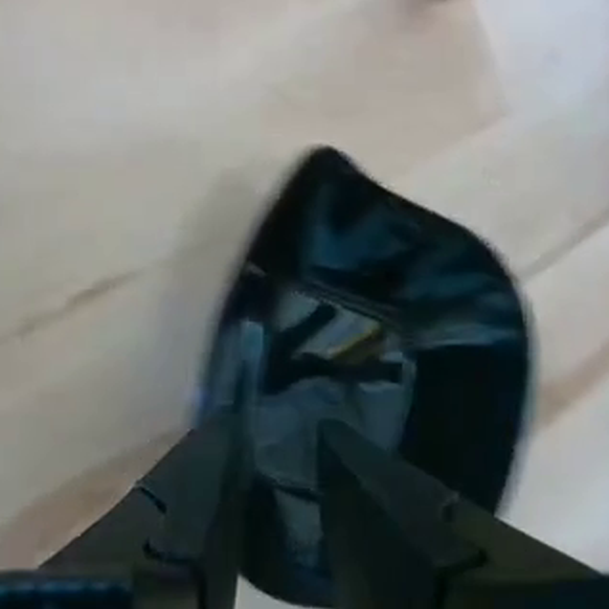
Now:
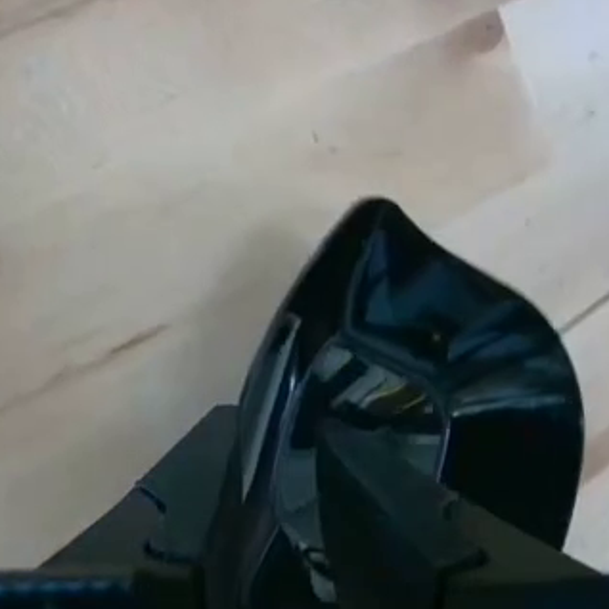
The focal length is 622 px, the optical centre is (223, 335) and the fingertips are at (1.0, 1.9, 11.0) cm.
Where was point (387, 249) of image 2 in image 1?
[339, 197]
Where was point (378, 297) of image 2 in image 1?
[334, 244]
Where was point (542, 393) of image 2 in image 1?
[495, 327]
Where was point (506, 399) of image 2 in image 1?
[462, 334]
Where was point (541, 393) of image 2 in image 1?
[493, 328]
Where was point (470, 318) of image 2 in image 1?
[423, 260]
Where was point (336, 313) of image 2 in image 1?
[294, 260]
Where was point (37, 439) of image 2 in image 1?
[10, 385]
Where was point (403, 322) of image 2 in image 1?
[360, 266]
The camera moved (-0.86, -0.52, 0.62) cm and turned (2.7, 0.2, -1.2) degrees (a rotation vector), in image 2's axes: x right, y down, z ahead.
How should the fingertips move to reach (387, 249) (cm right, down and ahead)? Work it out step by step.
Match in image 1: (339, 197)
Lens distortion: small
With the camera's turn undone = (339, 197) rotated by (-2.7, -0.2, 1.2) degrees = (338, 230)
Disparity in x = 338 - 387 = -49 px
Pixels from centre = 338 - 223 = 115 px
Depth = (focal length * move right - pixels from centre * move ahead) / disparity = (622 * (-0.86) - 115 * 0.62) / (-49) = (-534.92 - 71.3) / (-49) = -606.22 / (-49) = 12.4 cm
Right of the camera = (x - centre x) * depth / focal length = (387 - 223) * 12.4 / 622 = 3.3 cm
Down from the camera = (y - centre y) * depth / focal length = (249 - 335) * 12.4 / 622 = -1.7 cm
Offset = (right, down, depth) - fingertips = (3.3, -1.7, 12.4) - (1.0, 1.9, 11.0) = (2.3, -3.6, 1.4) cm
Between the fingers? no
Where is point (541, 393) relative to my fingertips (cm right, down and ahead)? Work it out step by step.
Match in image 1: (493, 328)
Lens distortion: small
With the camera's turn undone = (493, 328) rotated by (-2.7, -0.2, 1.2) degrees = (490, 363)
Disparity in x = 490 - 541 = -51 px
Pixels from centre = 490 - 223 = 267 px
Depth = (focal length * move right - pixels from centre * move ahead) / disparity = (622 * (-0.86) - 267 * 0.62) / (-51) = (-534.92 - 165.54) / (-51) = -700.46 / (-51) = 13.7 cm
Right of the camera = (x - centre x) * depth / focal length = (541 - 223) * 13.7 / 622 = 7.0 cm
Down from the camera = (y - centre y) * depth / focal length = (393 - 335) * 13.7 / 622 = 1.3 cm
Offset = (right, down, depth) - fingertips = (7.0, 1.3, 13.7) - (1.0, 1.9, 11.0) = (6.0, -0.6, 2.7) cm
Between the fingers? no
